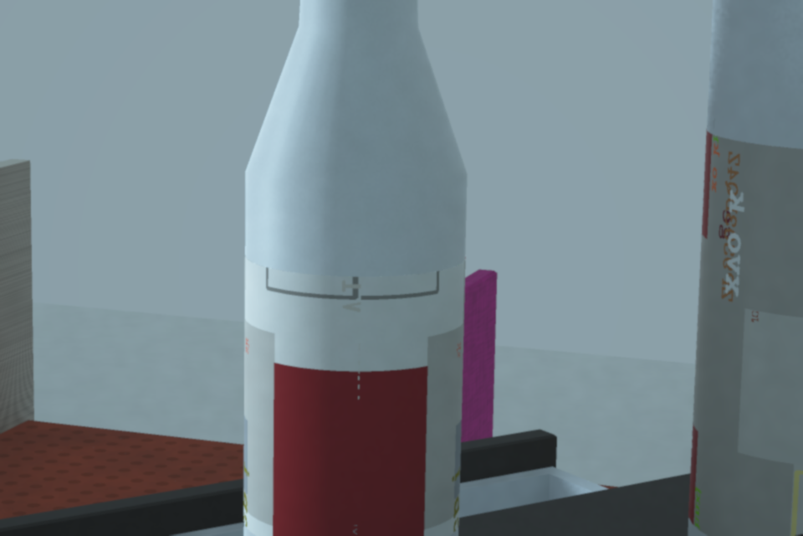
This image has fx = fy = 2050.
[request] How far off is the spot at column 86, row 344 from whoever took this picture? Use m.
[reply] 5.48 m
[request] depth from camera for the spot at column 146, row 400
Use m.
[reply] 4.91 m
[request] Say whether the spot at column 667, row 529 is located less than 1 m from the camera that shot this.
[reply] Yes
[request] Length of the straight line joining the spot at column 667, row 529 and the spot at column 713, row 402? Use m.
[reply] 0.15 m
